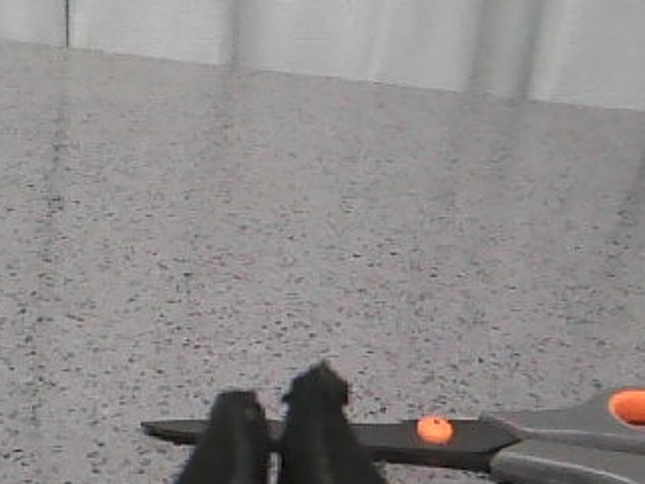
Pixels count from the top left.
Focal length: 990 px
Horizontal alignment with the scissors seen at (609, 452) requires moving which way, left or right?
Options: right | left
right
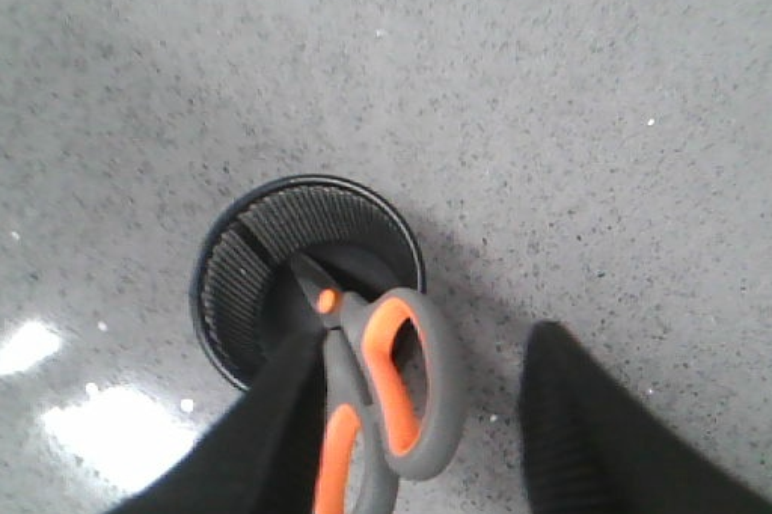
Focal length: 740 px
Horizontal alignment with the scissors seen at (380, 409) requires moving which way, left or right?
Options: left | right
left
